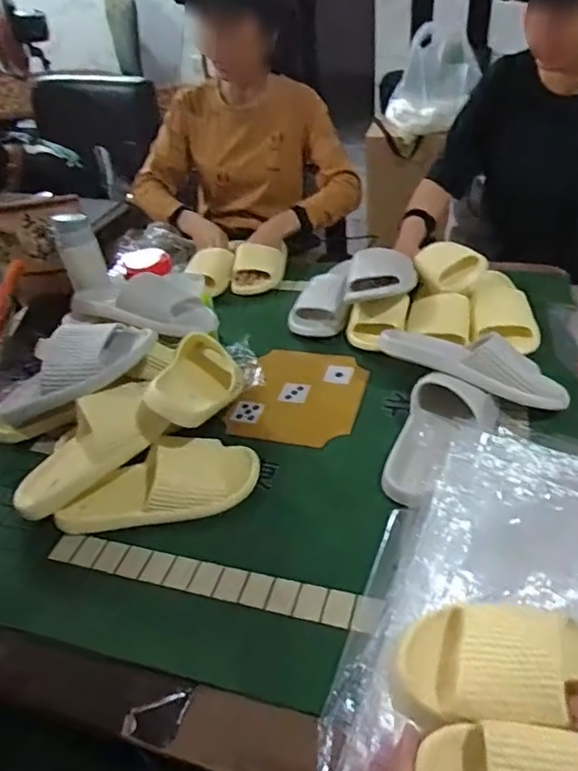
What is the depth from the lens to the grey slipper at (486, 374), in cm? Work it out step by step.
Edge pixels: (383, 331), (570, 402)
Actual span across the line of sight ≈ 28.5 cm
Apparent span = √((570 − 383)² + (402 − 331)²) = 200 px
Focal length ≈ 540 px
Depth = focal length × actual span / apparent span = 540 × 28.5 / 200 = 77.0 cm
